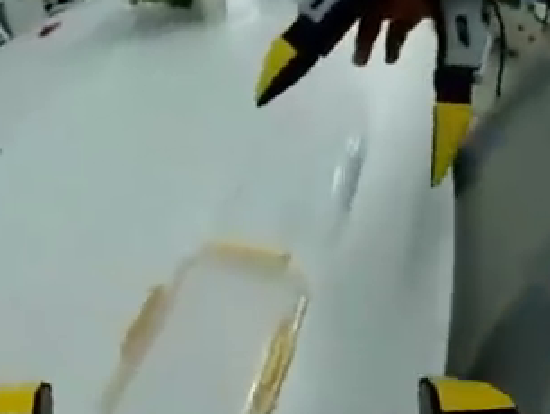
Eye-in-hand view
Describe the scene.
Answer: A smooth white surface fills most of the view, with a clear, rectangular-looking object with yellowish edges lying on it. Near the top, a gripper with yellow-tipped jaws reaches in, and a hand's fingers show between them. More yellow tips show at the bottom corners, and there is a grey area on the right.
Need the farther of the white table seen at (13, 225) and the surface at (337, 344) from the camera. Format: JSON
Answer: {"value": "white table seen at (13, 225)"}
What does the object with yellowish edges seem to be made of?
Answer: It seems to be made of clear plastic.
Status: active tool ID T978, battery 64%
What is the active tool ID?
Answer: T978
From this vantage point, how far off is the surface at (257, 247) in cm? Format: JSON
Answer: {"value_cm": 33.2}
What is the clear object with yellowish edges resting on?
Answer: A white surface
